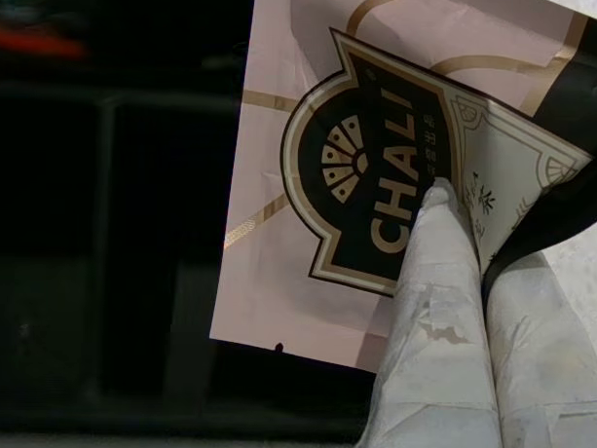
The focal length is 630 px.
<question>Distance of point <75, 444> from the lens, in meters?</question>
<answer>0.227 m</answer>
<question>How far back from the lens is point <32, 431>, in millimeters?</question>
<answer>226 mm</answer>
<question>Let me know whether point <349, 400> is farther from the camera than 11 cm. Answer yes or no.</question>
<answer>Yes</answer>
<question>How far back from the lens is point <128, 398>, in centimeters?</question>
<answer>22.2 cm</answer>
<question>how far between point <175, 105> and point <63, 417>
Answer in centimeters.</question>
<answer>11.1 cm</answer>
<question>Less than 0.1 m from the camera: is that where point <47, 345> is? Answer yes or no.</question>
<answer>No</answer>
